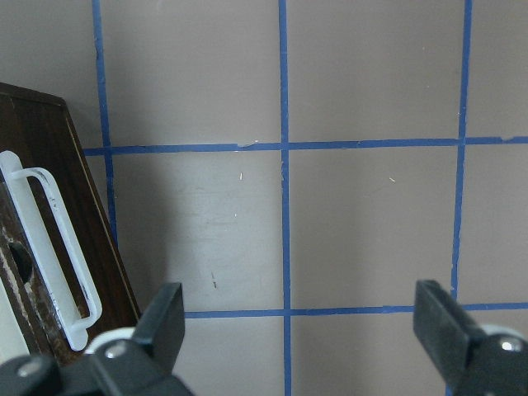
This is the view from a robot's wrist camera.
The white handle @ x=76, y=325: nearer than 20 cm to the end effector's fingertips? Yes or no? no
